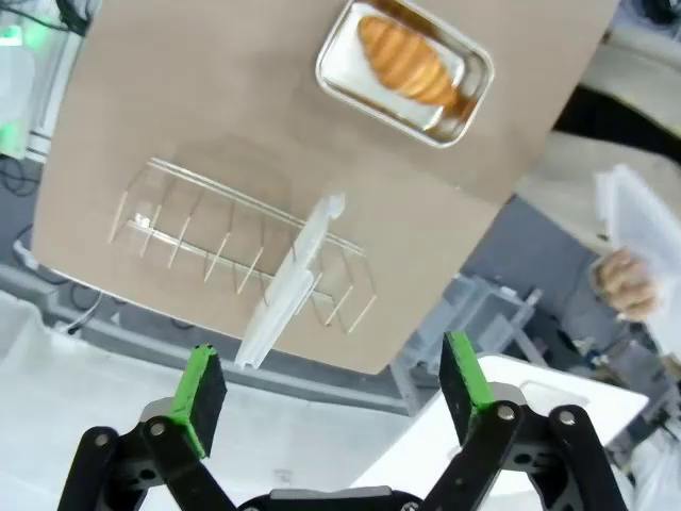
<question>Of the spot at <189, 176> and the spot at <553, 301>, which is a longer way from the camera?</question>
<answer>spot at <553, 301></answer>
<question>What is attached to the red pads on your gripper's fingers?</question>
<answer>The pads on my gripper's fingers are green, not red, and nothing is attached to them.</answer>
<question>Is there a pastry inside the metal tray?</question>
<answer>Yes, there is a pastry in the metal tray.</answer>
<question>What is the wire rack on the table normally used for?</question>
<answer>Holding plates or similar flat items upright</answer>
<question>Find the depth of the spot at <252, 243>. In mm, please. Number only.</question>
<answer>492</answer>
<question>Guess how far the container at <470, 100> is from the lens. In mm, please. Number only.</question>
<answer>408</answer>
<question>Say which is more distant from the camera: the spot at <270, 34> or the spot at <367, 100>.</question>
<answer>spot at <367, 100></answer>
